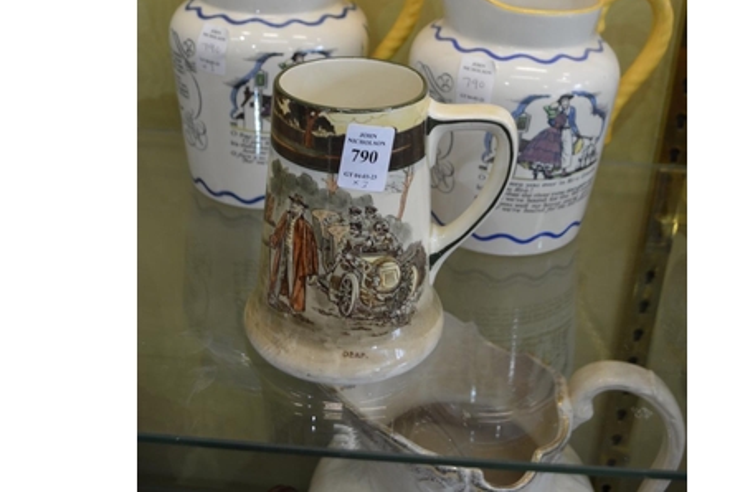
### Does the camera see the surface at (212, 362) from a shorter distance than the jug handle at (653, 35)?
yes

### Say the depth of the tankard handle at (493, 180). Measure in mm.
794 mm

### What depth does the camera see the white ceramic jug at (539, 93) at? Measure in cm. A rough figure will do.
85 cm

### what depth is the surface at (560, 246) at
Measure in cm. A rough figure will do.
91 cm

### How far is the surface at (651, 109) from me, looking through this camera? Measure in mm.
1030 mm

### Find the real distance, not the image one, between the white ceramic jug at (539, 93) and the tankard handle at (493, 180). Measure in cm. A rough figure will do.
8 cm

